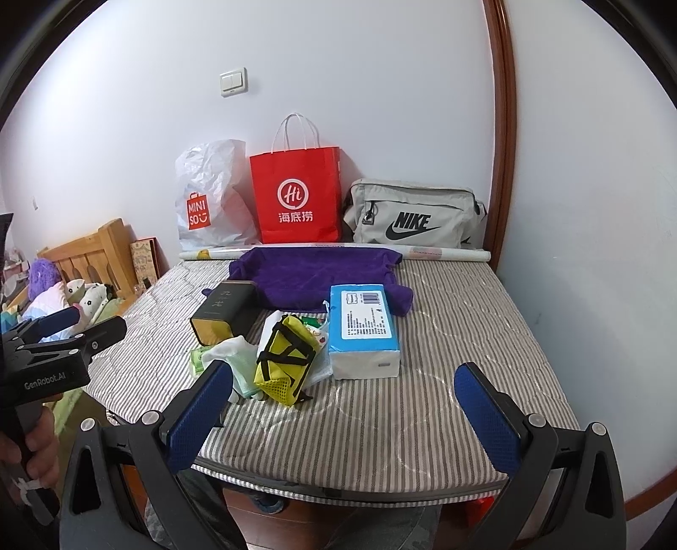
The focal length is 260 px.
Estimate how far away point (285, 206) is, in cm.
67.1
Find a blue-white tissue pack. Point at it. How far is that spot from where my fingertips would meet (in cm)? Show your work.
Where the fingertips would meet: pixel (346, 359), depth ≈ 12.9 cm
Blue-white tissue pack: pixel (363, 336), depth ≈ 32.4 cm
Forward = object depth - fingertip depth = 32.4 - 12.9 = 19.5 cm
Right of the fingertips ≈ 2.3 cm
Down from the fingertips ≈ 2.6 cm
Distance = sqrt(forward^2 + right^2 + down^2) = sqrt(19.5^2 + 2.3^2 + 2.6^2) = 19.8 cm
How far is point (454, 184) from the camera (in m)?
0.70
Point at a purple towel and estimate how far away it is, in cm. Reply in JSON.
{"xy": [295, 279], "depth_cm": 56.6}
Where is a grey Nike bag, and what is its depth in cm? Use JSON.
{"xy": [386, 213], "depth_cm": 63.6}
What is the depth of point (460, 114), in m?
0.58
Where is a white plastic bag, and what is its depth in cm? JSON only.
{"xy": [212, 214], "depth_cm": 62.3}
